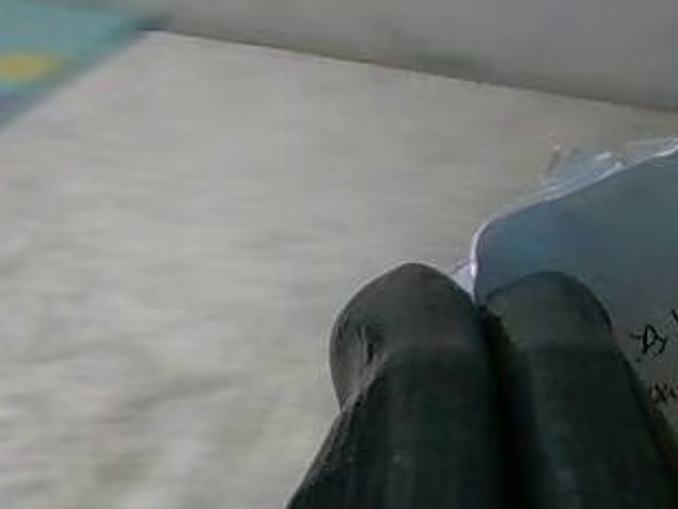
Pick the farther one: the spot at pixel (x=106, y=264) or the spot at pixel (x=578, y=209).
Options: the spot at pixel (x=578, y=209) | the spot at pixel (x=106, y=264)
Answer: the spot at pixel (x=106, y=264)
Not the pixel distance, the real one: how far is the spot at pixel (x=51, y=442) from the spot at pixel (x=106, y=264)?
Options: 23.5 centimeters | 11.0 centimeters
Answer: 23.5 centimeters
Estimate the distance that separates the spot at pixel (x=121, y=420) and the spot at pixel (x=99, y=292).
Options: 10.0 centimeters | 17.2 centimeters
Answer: 17.2 centimeters
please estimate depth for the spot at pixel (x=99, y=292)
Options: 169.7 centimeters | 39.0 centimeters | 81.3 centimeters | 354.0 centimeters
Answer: 81.3 centimeters
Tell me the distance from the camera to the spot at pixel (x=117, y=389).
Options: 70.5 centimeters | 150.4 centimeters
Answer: 70.5 centimeters
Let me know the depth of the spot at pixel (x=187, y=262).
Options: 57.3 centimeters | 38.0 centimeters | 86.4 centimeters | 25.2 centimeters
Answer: 86.4 centimeters
